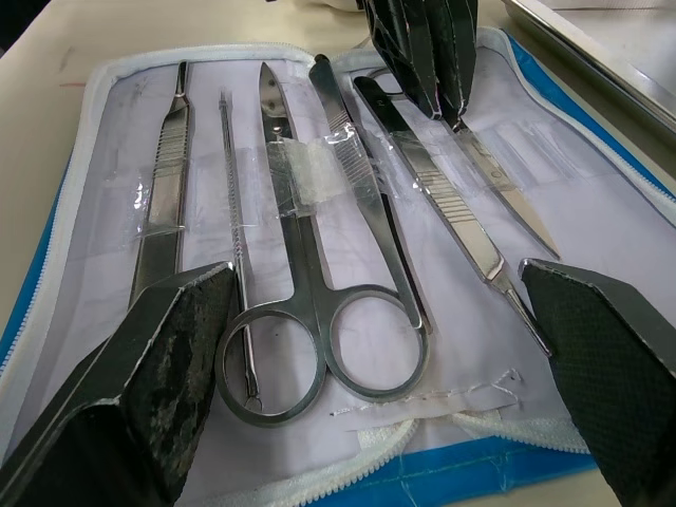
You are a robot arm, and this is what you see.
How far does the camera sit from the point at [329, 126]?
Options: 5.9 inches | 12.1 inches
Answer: 5.9 inches
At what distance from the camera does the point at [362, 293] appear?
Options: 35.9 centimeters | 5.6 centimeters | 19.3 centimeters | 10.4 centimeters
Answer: 10.4 centimeters
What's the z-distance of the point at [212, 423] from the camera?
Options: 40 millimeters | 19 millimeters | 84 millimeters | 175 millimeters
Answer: 84 millimeters
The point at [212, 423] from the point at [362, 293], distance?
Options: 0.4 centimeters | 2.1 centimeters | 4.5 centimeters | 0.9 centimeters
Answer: 4.5 centimeters
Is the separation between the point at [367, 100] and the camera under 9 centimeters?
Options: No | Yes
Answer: No
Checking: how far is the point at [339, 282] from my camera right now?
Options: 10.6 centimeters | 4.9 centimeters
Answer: 10.6 centimeters
